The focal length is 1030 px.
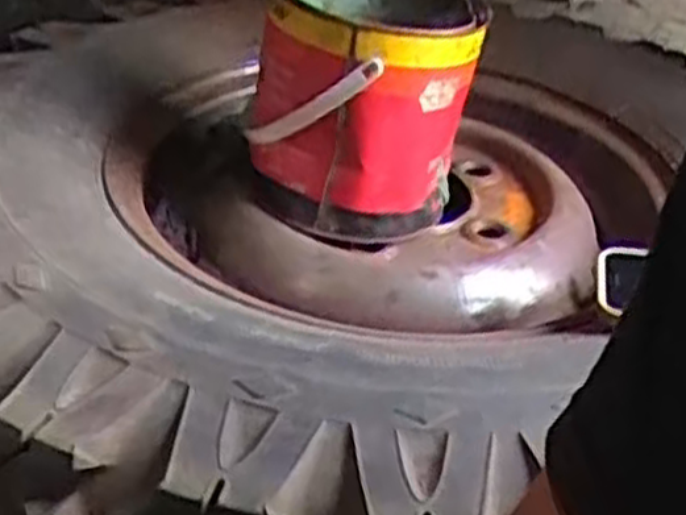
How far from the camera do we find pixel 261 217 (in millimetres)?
689

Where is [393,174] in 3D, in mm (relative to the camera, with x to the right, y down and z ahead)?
(33, -55, 685)

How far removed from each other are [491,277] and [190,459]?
28.1cm

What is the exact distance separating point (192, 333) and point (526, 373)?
179mm

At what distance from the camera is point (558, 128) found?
0.846 meters

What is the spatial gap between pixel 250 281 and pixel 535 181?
25.8cm

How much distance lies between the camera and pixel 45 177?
681mm

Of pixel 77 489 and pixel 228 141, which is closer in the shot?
pixel 77 489

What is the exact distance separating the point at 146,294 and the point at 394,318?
0.160 metres

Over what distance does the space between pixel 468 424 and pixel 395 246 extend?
8.83 inches

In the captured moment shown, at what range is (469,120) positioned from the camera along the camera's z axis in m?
0.766

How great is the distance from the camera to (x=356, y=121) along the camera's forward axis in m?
0.649

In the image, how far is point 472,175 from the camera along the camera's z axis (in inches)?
32.97

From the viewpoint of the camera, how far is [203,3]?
80.3 cm

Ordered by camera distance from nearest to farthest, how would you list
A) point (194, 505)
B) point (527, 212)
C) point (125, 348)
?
point (194, 505), point (125, 348), point (527, 212)

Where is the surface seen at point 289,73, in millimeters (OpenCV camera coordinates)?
(-34, -116, 650)

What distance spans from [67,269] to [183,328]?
78 millimetres

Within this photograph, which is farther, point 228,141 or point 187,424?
point 228,141

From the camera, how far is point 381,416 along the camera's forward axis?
51.5 centimetres

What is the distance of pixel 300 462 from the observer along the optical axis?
1.630ft

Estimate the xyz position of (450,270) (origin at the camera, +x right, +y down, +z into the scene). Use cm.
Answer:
(7.2, 0.9, 69.0)

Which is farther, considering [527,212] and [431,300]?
[527,212]

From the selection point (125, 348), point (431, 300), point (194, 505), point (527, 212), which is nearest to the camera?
point (194, 505)
